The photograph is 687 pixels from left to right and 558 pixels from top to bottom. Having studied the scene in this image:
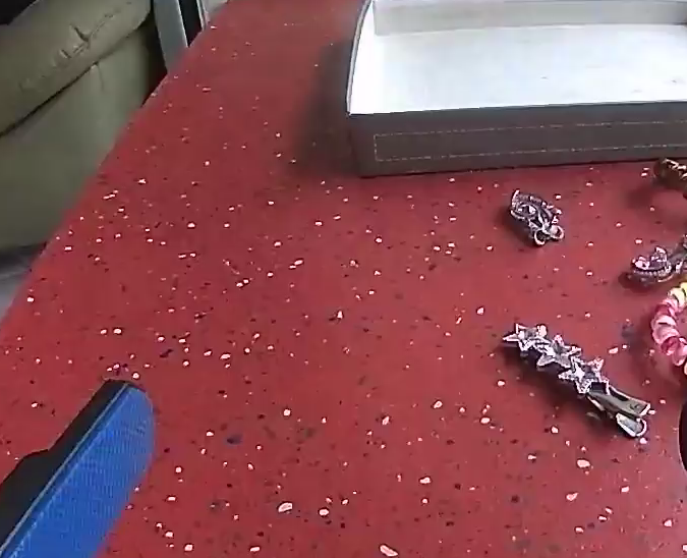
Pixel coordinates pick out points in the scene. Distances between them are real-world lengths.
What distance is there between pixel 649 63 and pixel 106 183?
368 millimetres

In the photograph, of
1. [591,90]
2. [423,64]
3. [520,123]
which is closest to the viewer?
[520,123]

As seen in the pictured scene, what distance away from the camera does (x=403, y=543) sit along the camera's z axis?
17.8 cm

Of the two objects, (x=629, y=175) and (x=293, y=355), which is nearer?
(x=293, y=355)

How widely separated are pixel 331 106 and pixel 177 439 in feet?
0.817

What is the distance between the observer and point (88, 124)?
966 millimetres

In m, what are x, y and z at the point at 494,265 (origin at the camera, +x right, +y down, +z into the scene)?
(0.064, -0.005, 0.262)

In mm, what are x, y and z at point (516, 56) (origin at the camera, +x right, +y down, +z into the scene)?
(119, -154, 405)

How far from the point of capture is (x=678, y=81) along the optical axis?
0.352 metres

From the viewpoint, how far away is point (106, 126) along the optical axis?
1000 mm

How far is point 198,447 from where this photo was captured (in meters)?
0.216

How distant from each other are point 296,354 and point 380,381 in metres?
0.036

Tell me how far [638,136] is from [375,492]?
0.726 feet

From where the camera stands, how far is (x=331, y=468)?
20.2 cm

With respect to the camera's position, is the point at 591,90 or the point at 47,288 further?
the point at 591,90

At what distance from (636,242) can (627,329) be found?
54mm

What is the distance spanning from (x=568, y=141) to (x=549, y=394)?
147 mm

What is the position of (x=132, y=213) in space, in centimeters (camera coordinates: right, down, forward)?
(-11.8, -3.4, 33.6)

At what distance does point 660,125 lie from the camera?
284 millimetres

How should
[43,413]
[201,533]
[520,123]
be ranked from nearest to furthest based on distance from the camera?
[201,533]
[43,413]
[520,123]

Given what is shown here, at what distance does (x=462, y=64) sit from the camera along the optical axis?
40.8cm

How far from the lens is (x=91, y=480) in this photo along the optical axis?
3.70 inches

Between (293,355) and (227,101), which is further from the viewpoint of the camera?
(227,101)
